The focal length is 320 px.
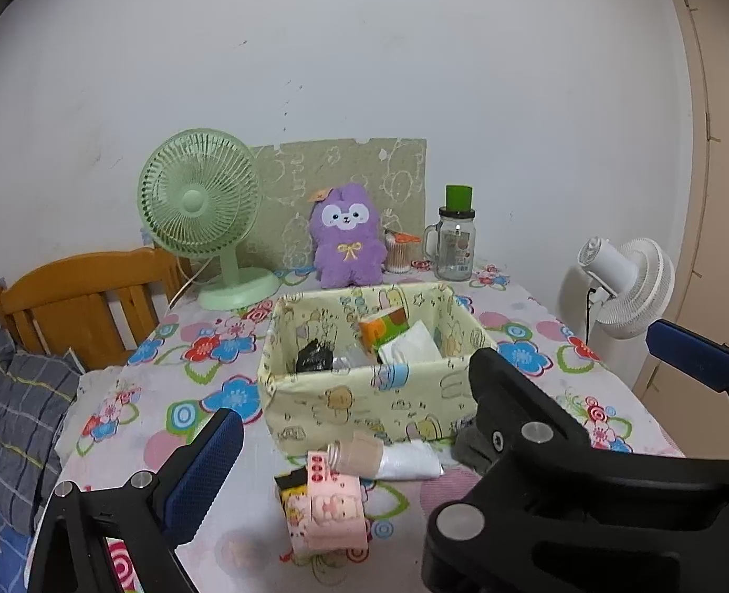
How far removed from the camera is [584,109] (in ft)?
2.046

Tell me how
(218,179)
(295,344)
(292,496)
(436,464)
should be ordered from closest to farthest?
(292,496)
(436,464)
(295,344)
(218,179)

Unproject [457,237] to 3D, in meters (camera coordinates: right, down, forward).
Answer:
(0.178, -0.115, 0.602)

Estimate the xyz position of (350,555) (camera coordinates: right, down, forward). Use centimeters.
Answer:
(-1.3, 19.2, 18.4)

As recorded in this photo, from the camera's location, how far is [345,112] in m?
0.613

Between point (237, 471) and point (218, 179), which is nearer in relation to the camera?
point (237, 471)

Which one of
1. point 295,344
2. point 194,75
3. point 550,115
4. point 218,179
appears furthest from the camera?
point 550,115

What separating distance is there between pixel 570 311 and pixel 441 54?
0.830 metres

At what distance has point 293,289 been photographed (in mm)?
634

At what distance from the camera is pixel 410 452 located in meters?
0.245

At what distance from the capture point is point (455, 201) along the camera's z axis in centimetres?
58.5

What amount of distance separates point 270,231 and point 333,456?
0.586 meters

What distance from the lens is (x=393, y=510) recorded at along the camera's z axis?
0.220 meters

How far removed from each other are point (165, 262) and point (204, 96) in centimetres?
38.9

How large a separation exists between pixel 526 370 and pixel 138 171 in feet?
2.873

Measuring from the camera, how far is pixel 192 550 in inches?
6.84

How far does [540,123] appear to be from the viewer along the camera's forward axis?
64.4cm

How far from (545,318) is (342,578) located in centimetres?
49.0

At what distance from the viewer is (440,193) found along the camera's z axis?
2.324 ft

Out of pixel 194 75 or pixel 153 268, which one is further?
pixel 153 268

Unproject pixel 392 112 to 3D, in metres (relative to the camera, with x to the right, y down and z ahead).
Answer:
(0.056, -0.403, 0.622)

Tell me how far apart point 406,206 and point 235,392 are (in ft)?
1.778

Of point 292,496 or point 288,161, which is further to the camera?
point 288,161
